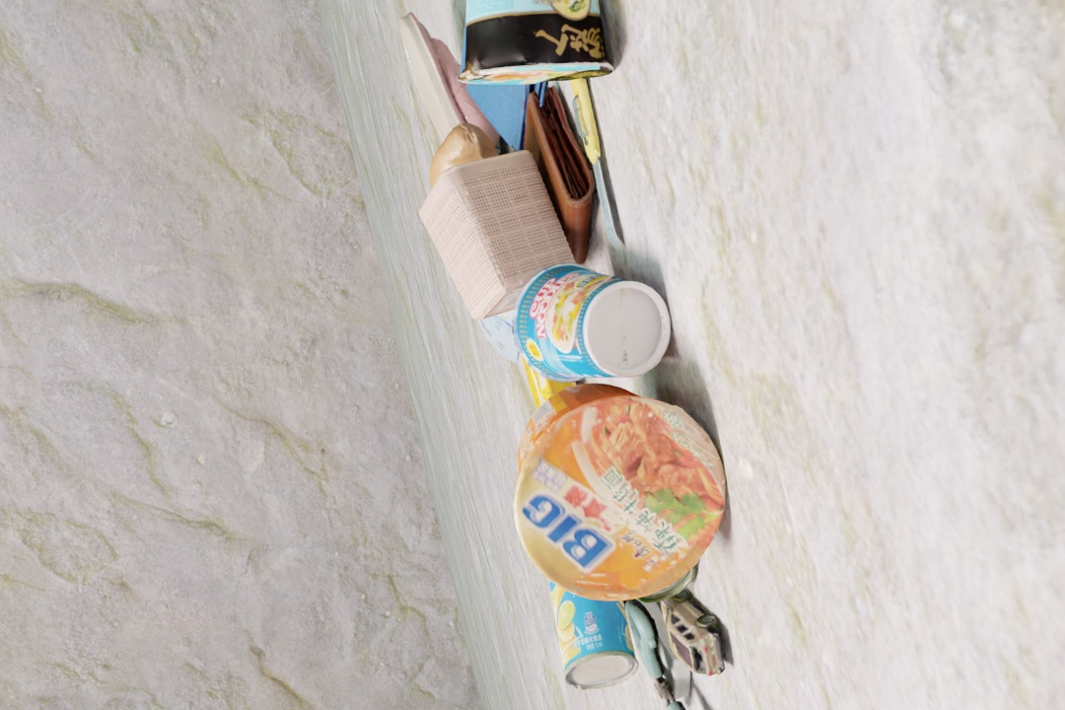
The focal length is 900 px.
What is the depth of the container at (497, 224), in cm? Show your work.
Endpoints: (457, 165), (515, 307)
Real span ≈ 13.1 cm
Span in pixels = √((515 - 457)² + (307 - 165)²) = 153 px
Distance from the camera = focal length × real span / span in pixels = 900 × 13.1 / 153 = 77.1 cm
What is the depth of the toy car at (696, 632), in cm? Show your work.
Endpoints: (676, 594), (716, 674)
Real span ≈ 7.4 cm
Span in pixels = √((716 - 676)² + (674 - 594)²) = 89 px
Distance from the camera = focal length × real span / span in pixels = 900 × 7.4 / 89 = 74.8 cm
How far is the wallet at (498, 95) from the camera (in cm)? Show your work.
Endpoints: (453, 0), (519, 149)
Real span ≈ 15.2 cm
Span in pixels = √((519 - 453)² + (149 - 0)²) = 163 px
Distance from the camera = focal length × real span / span in pixels = 900 × 15.2 / 163 = 83.9 cm
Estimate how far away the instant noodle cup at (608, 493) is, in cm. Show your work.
Endpoints: (620, 389), (620, 601)
Real span ≈ 16.0 cm
Span in pixels = 601 - 389 = 212 px
Distance from the camera = focal length × real span / span in pixels = 900 × 16.0 / 212 = 67.9 cm
